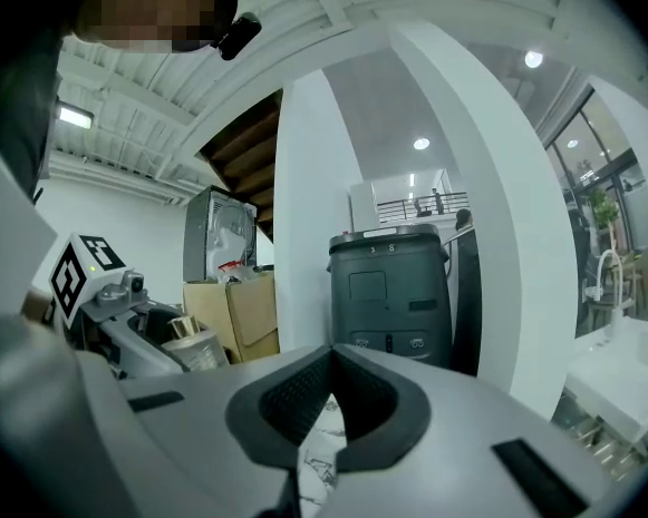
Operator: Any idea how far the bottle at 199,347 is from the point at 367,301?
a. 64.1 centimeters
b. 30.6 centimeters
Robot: a. 64.1 centimeters
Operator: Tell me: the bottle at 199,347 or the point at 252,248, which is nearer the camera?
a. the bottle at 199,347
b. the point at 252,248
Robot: a. the bottle at 199,347
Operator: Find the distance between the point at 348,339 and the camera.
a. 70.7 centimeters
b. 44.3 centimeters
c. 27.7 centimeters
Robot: a. 70.7 centimeters
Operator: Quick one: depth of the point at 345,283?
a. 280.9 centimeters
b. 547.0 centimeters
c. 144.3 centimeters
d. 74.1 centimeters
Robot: d. 74.1 centimeters
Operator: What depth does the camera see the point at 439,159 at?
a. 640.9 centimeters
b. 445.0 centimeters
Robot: b. 445.0 centimeters
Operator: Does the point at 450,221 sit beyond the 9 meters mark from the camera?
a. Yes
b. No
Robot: b. No
